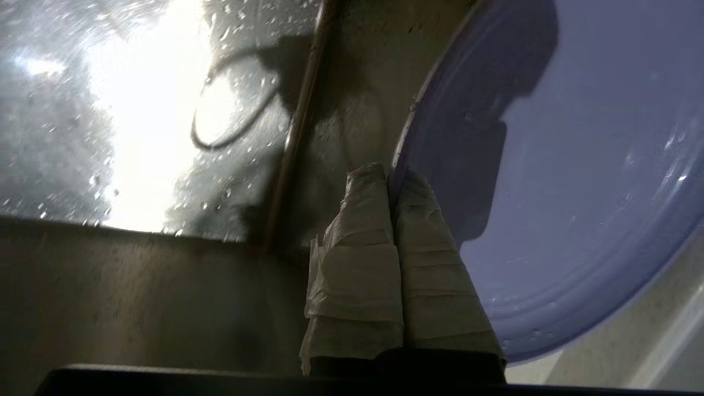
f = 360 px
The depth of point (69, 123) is 29.3 cm.
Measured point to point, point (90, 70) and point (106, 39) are 2.8 cm apart.
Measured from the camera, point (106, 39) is 28.0 cm away.
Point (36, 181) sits 30.5 cm from the camera.
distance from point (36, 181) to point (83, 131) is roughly 6.3 cm
